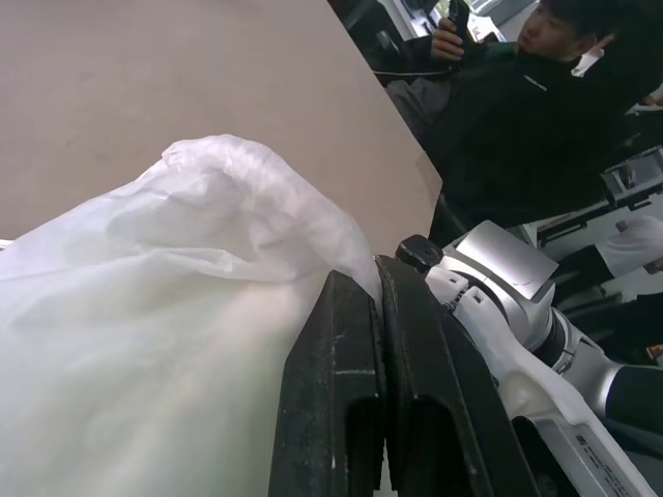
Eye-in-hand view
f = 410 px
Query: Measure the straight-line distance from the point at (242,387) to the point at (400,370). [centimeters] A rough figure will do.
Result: 3 centimeters
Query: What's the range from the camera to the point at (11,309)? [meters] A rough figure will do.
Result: It's roughly 0.08 meters from the lens.
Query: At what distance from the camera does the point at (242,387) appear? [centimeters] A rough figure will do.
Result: 8 centimeters or so.
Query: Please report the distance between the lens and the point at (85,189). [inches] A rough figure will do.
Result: Its depth is about 8 inches.
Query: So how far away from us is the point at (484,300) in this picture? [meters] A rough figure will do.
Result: Approximately 0.18 meters.
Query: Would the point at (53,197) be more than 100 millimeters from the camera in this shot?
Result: Yes
